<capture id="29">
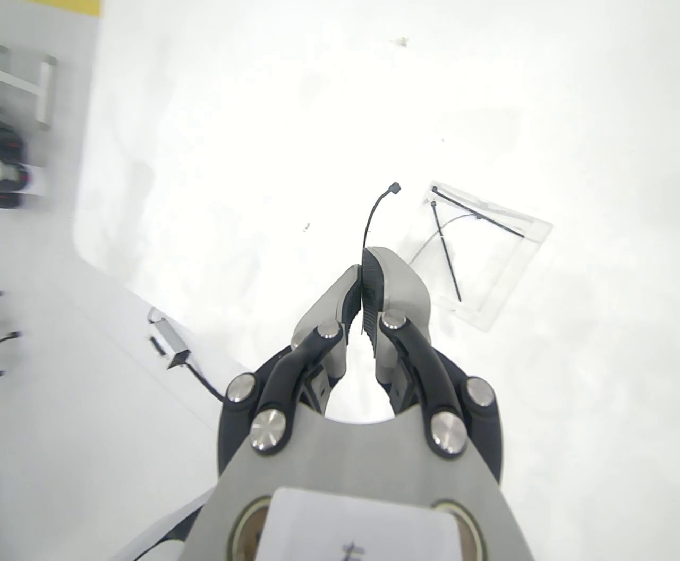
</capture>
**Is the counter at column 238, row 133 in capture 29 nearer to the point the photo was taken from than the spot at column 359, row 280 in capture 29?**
No

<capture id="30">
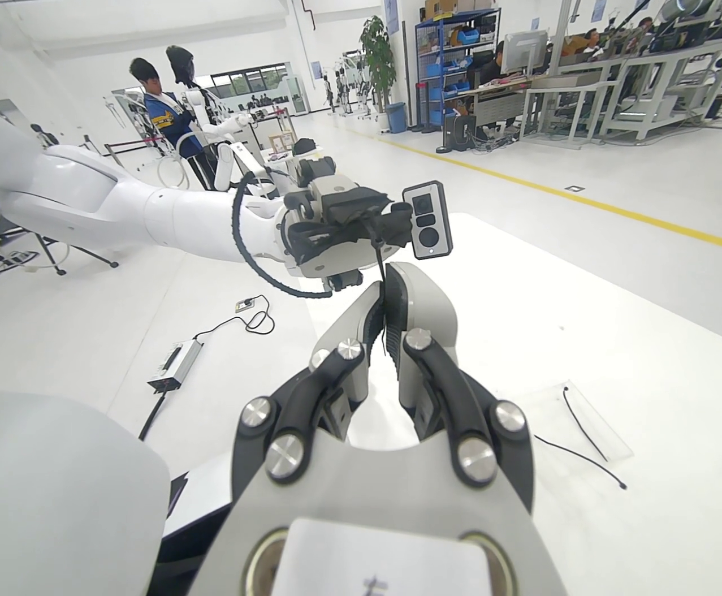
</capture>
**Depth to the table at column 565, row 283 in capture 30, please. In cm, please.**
About 50.3 centimetres

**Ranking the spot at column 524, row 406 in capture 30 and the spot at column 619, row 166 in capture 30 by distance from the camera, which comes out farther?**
The spot at column 619, row 166 in capture 30

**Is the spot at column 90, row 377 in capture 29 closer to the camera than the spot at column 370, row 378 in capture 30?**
No

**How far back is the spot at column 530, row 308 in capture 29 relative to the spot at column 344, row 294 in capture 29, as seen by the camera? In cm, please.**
About 10.4 centimetres

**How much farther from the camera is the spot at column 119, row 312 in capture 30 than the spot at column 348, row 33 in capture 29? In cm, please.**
180.2 centimetres

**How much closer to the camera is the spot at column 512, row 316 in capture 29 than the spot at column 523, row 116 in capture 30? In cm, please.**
283.3 centimetres

